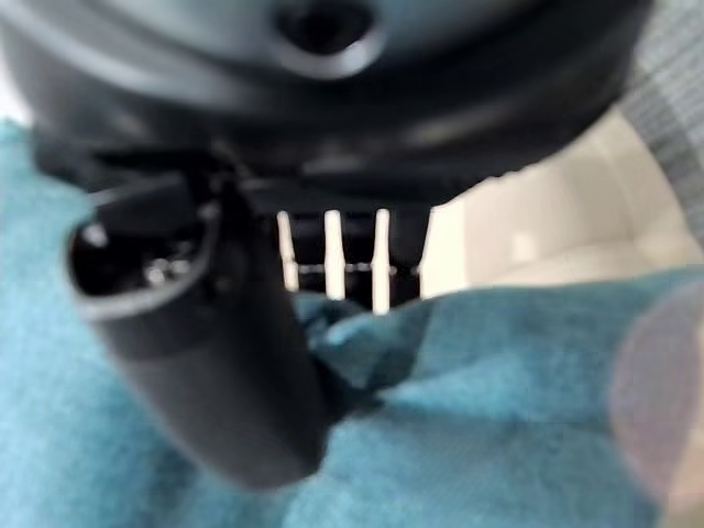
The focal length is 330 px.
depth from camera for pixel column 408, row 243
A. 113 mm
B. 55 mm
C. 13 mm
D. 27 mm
A
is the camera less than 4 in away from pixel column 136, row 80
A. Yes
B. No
A
